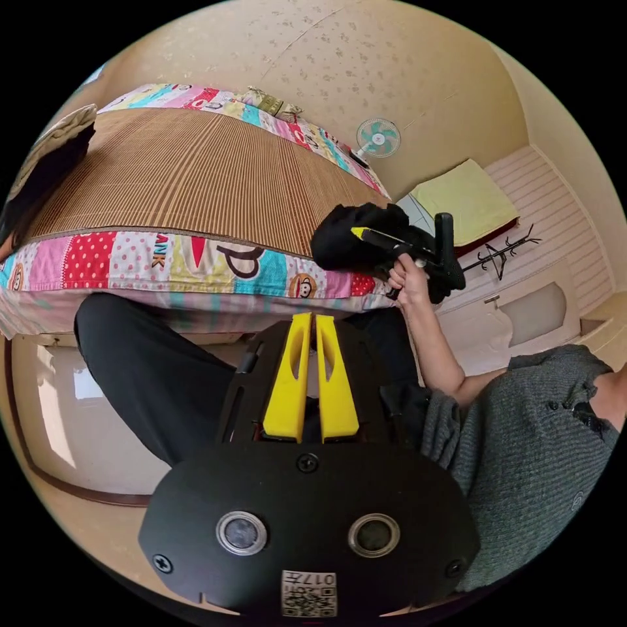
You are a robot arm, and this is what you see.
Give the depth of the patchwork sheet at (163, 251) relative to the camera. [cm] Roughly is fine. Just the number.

24

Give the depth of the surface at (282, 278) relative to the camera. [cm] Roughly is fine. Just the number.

39

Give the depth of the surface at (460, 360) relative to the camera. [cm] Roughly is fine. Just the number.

191

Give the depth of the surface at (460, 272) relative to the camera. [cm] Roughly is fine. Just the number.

73

